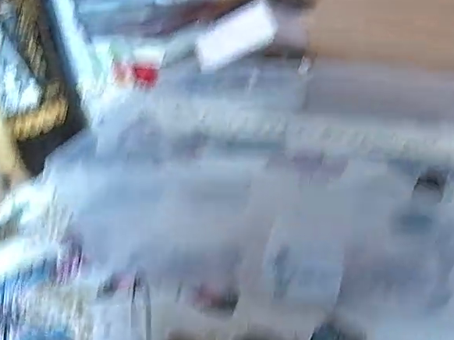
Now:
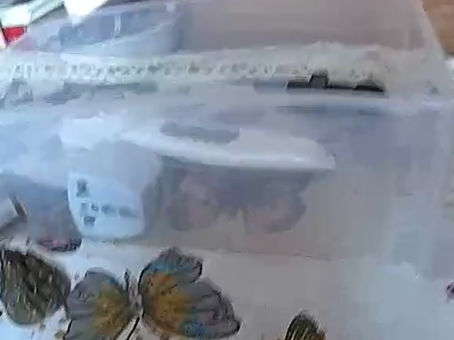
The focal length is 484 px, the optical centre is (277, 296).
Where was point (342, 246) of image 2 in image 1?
out of view
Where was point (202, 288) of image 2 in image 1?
out of view
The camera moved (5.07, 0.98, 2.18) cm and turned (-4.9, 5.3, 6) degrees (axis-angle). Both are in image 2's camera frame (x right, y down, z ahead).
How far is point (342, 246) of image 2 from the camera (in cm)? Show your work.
Same point in image 1: out of view, so can't triangulate
Depth: about 19.1 cm
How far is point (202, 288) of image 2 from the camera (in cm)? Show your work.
Same point in image 1: out of view, so can't triangulate
Depth: about 18.8 cm
